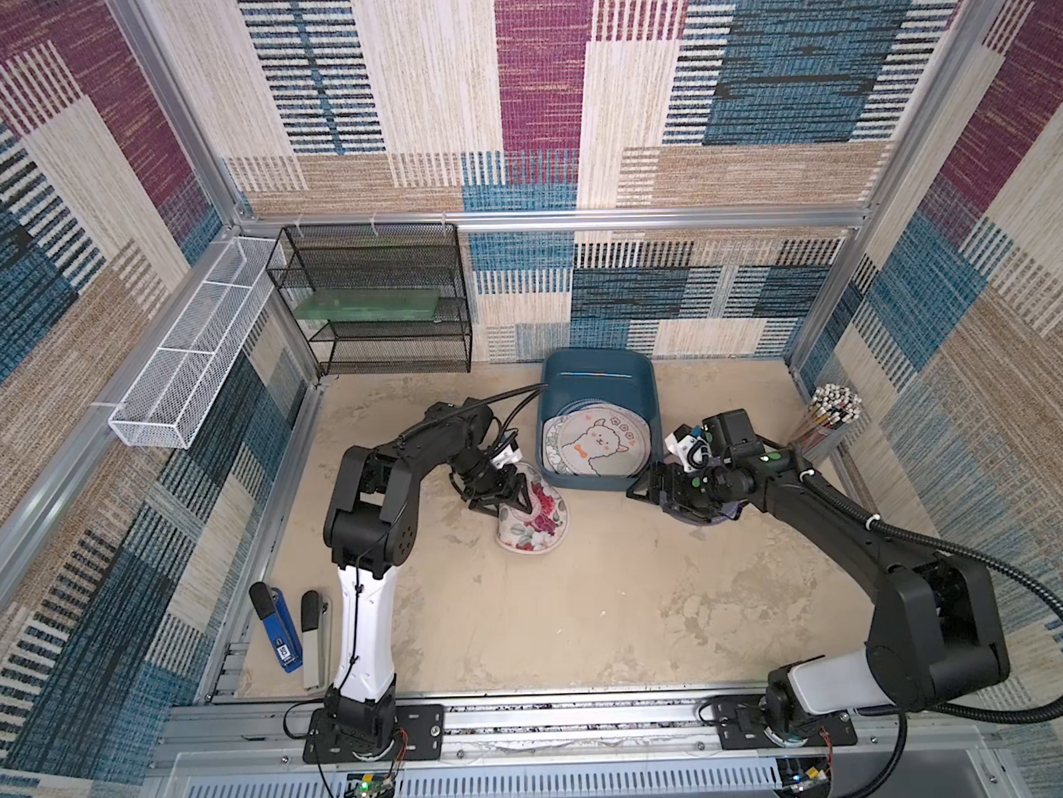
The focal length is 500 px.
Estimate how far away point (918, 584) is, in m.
0.438
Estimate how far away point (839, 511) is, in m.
0.537
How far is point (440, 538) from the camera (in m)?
0.953
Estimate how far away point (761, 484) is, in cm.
62.4
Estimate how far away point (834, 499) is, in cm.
55.8
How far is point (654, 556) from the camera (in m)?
0.925
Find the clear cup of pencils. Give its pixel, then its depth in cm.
(834, 407), 89.9 cm
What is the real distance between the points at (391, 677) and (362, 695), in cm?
4.8
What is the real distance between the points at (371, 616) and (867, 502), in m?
0.970
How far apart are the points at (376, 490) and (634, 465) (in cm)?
55.9
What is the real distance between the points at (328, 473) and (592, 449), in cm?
55.1
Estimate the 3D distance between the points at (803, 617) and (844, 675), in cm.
32.0
